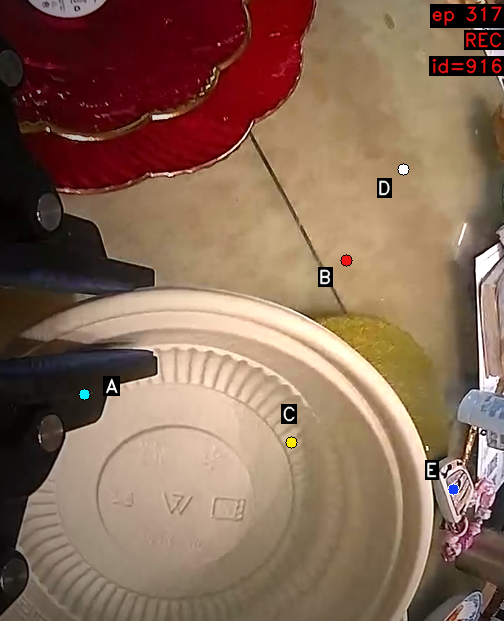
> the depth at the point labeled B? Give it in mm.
332
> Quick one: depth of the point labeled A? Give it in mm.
91
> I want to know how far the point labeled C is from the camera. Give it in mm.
157
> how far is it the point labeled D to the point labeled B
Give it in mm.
102
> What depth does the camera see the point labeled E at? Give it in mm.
394
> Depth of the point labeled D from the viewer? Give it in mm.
362
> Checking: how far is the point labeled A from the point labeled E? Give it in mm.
404
